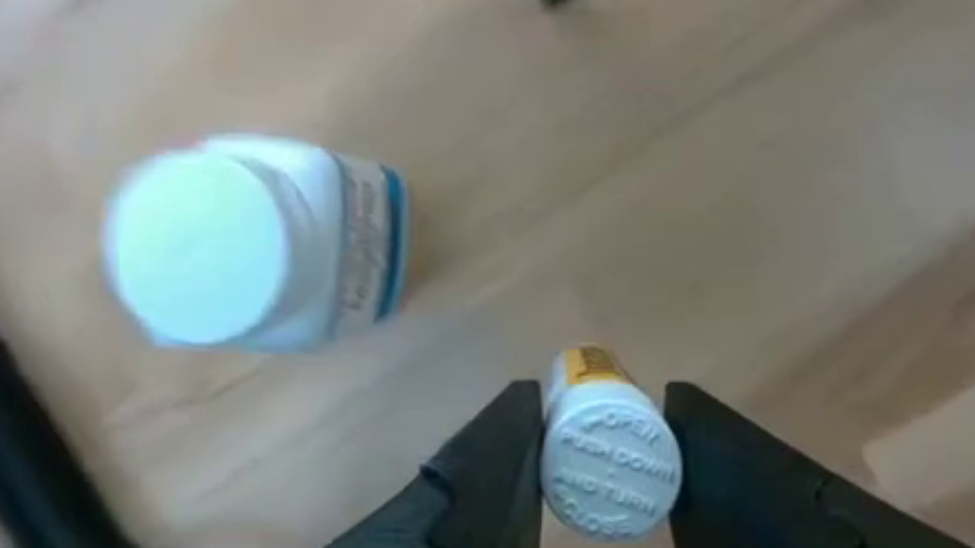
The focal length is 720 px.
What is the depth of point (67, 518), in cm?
23.2
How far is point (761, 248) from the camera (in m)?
0.215
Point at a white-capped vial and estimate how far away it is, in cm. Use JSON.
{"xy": [609, 467], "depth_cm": 8.8}
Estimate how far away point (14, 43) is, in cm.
23.4
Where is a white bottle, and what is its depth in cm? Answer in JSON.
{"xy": [257, 241], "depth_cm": 14.5}
